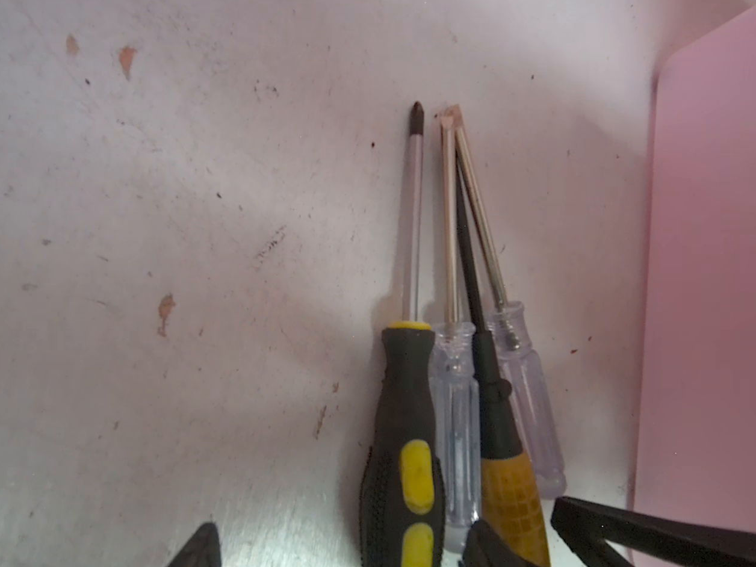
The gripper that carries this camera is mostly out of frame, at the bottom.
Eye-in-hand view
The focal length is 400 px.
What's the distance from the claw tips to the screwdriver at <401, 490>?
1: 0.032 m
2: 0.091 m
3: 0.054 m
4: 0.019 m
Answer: 1
